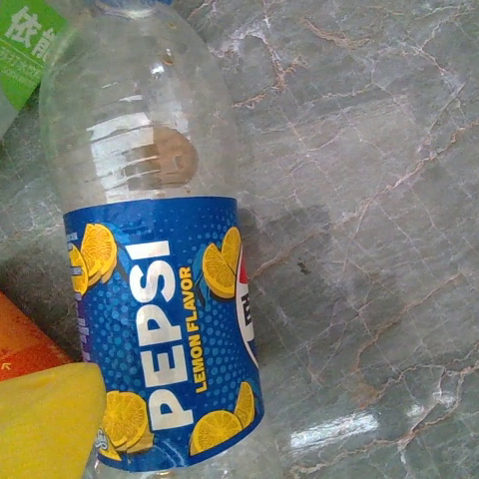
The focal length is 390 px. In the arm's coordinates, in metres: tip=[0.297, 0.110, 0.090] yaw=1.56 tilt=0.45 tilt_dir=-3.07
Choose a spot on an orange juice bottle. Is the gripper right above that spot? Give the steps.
Orange juice bottle: at (11, 348)
Going straight down, the gripper lands at: (304, 316)
Offset right in the image: about -0.098 m
Offset up in the image: about -0.003 m
Image right, in the arm's axes = (cos(yaw), sin(yaw)) = (cos(1.56), sin(1.56)) = (0.011, 1.000)
Image up, in the arm's axes = (-sin(yaw), cos(yaw)) = (-1.000, 0.011)
Move = offset right * image right + offset up * image up = -0.098 * (0.011, 1.000) + (-0.003) * (-1.000, 0.011) = (0.002, -0.098) m
New position = tip + move = (0.297, 0.110) + (0.002, -0.098) = (0.299, 0.012) m
Distance to move = sqrt(0.002^2 + (-0.098)^2) = 0.098 m
Lined up (within 0.02 m)? 0.098 >= 0.02, so no
